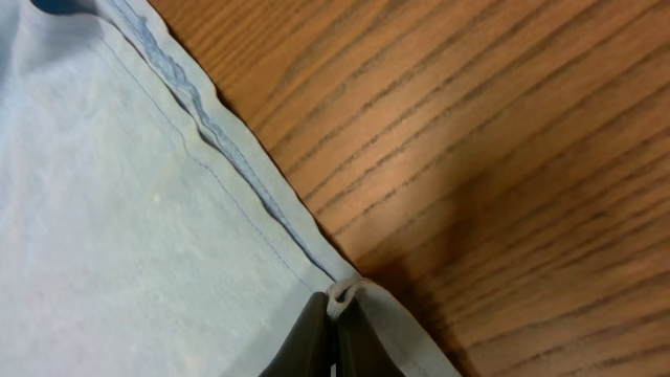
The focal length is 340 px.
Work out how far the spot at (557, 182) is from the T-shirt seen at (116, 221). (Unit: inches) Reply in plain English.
Roughly 7.1 in.
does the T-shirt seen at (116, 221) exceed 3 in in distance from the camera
Yep.
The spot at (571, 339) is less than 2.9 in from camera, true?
Nope.
